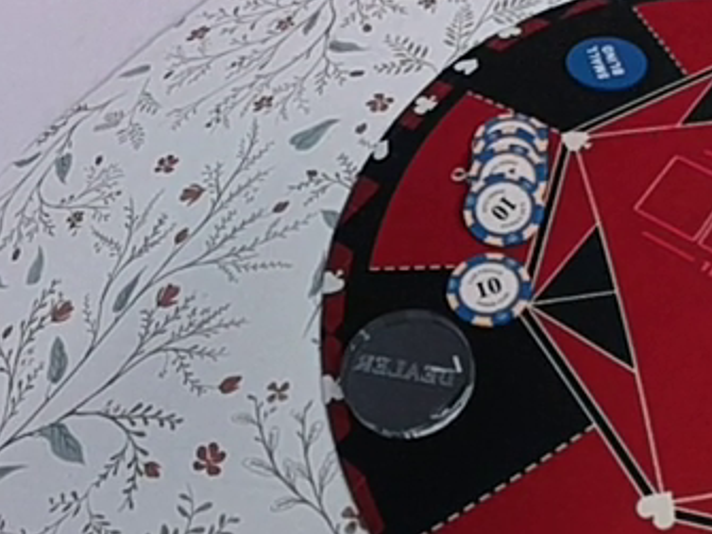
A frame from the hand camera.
Distance of the single chip at pixel x=489, y=290 from camera < 20 cm? no
At what distance from the camera does the blue disc at pixel x=606, y=64 appear? (Unit: cm) Tell me briefly. The blue disc at pixel x=606, y=64 sits about 40.3 cm away.
Give a pixel on the dark disc, and its distance along the optical axis in cm. x=407, y=373, 31.5 cm
which of pixel x=145, y=369 and pixel x=190, y=75 does the camera see from farther away
Tell me briefly. I think pixel x=190, y=75.
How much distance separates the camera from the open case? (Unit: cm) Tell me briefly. I can't spot any open case.
